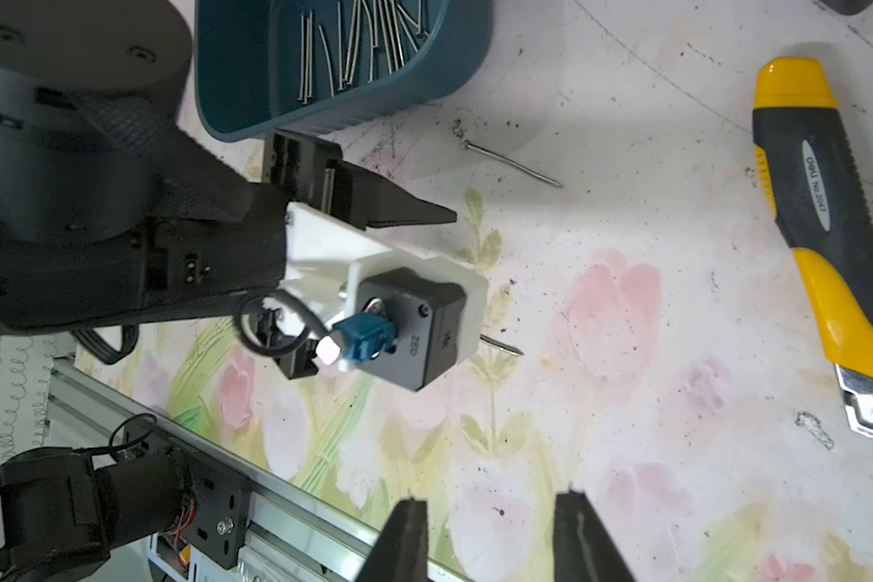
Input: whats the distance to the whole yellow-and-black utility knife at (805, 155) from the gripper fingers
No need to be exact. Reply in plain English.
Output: 21 centimeters in a straight line.
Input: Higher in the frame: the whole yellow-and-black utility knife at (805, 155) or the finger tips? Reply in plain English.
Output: In the frame, the whole yellow-and-black utility knife at (805, 155) appears higher than the finger tips.
